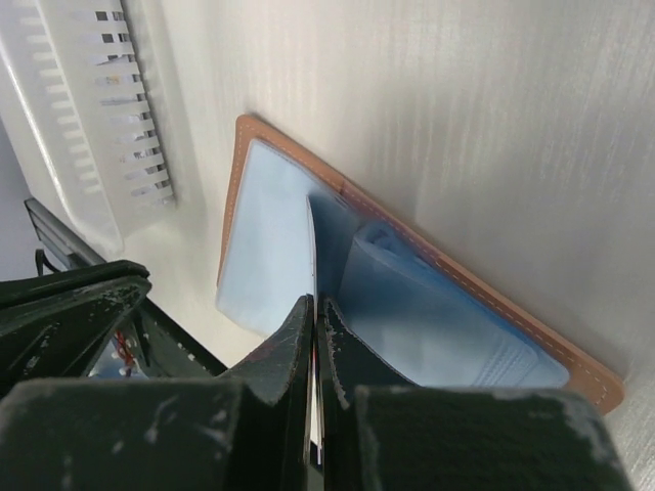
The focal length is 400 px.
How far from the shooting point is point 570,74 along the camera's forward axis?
84 mm

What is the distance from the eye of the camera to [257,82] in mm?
155

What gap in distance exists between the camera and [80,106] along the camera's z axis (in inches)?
7.37

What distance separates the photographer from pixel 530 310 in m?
0.11

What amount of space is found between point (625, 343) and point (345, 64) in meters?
0.11

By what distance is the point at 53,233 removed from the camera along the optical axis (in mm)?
560

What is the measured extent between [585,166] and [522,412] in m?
0.08

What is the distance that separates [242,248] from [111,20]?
0.13 m

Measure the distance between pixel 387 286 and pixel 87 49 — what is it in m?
0.18

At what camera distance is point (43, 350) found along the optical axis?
0.16 m

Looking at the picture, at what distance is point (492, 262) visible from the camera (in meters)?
0.11

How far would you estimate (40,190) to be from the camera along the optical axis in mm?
524

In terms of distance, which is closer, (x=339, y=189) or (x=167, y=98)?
(x=339, y=189)

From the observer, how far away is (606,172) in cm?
8.7

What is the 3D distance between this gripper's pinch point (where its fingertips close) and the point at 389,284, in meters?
0.03

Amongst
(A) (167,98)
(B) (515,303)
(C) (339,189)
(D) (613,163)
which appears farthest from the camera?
(A) (167,98)

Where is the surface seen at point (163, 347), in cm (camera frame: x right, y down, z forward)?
(-15.6, 9.3, 37.9)

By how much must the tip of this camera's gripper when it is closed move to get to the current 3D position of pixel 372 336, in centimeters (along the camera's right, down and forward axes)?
(2.1, 1.3, 0.6)

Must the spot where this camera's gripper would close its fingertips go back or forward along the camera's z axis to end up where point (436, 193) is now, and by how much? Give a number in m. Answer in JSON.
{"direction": "back", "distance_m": 0.031}

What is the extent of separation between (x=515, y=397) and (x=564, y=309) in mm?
85

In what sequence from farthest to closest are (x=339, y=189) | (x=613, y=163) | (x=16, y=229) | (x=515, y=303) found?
(x=16, y=229), (x=339, y=189), (x=515, y=303), (x=613, y=163)

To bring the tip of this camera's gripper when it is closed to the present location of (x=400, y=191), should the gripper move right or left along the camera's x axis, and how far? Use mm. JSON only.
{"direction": "right", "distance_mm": 27}

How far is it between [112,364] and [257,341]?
40.2cm

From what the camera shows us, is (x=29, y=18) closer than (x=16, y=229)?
Yes

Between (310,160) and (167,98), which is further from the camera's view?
(167,98)

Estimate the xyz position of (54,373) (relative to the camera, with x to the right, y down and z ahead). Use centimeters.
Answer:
(-11.6, 5.3, 16.9)

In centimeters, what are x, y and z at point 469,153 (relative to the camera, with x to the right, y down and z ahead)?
(3.8, -2.5, 10.7)
